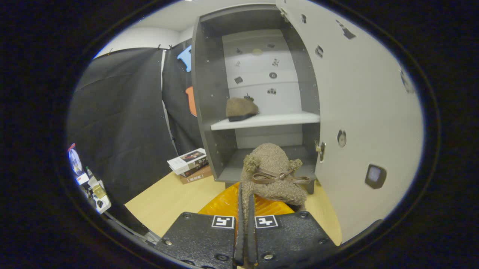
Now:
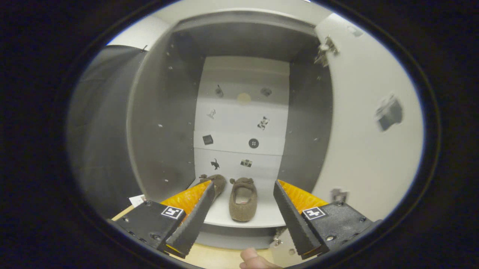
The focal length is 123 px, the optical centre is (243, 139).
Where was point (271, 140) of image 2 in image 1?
[285, 72]
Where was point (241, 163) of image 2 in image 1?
[268, 91]
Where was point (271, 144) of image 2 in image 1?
[286, 74]
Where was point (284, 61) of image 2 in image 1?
[276, 28]
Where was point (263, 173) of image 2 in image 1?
[287, 98]
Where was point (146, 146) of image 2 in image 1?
[200, 66]
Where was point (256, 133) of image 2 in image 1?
[273, 69]
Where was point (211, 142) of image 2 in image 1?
[241, 81]
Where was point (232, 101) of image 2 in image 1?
[249, 54]
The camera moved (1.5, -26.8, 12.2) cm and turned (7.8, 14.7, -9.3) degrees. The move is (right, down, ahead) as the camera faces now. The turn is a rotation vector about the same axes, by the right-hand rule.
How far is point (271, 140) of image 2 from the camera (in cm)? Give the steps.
Same point in image 1: (285, 72)
Lens distortion: too large to triangulate
Depth ≈ 43.9 cm
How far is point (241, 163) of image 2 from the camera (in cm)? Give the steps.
Same point in image 1: (268, 91)
Lens distortion: too large to triangulate
Depth ≈ 45.0 cm
